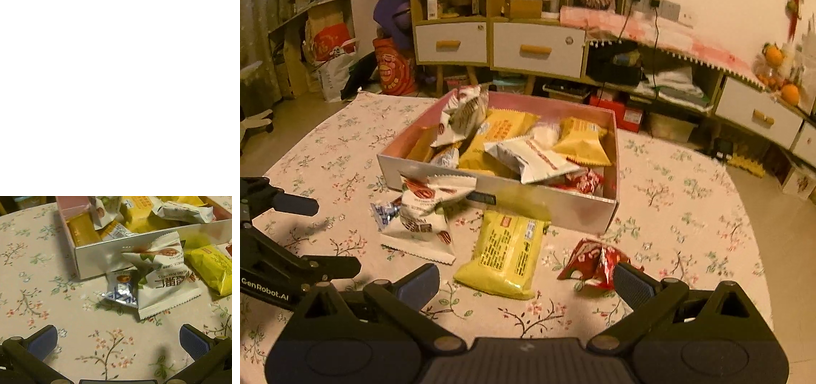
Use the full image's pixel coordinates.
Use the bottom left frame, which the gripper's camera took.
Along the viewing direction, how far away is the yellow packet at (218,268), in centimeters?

20.5 centimeters

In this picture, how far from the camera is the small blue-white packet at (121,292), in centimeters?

19.9 centimeters

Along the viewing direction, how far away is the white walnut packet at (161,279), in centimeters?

18.9 centimeters

